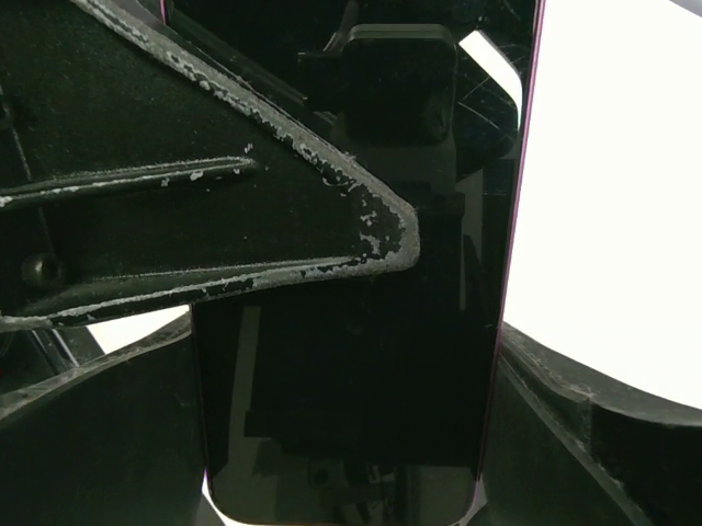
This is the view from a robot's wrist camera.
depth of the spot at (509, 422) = 4 in
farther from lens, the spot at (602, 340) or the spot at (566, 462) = The spot at (602, 340)
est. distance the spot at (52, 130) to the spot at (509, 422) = 4 in
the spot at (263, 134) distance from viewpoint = 3 in
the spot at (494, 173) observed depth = 4 in
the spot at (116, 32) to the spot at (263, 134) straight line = 1 in
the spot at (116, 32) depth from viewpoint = 3 in
